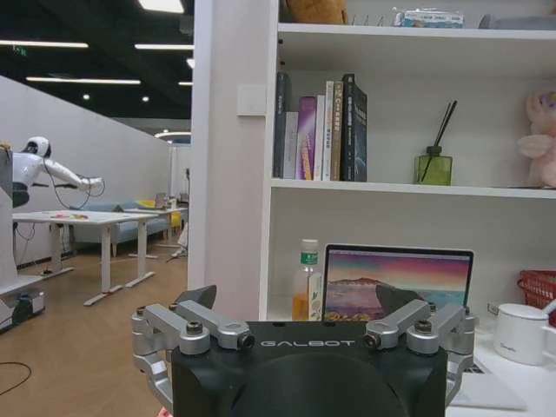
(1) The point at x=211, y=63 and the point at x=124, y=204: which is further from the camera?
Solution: The point at x=124, y=204.
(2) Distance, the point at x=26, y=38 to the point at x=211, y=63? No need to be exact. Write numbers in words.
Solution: Six hundred ninety-one centimetres.
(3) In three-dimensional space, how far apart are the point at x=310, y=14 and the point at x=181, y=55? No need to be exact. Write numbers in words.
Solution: Six hundred fifty-four centimetres.
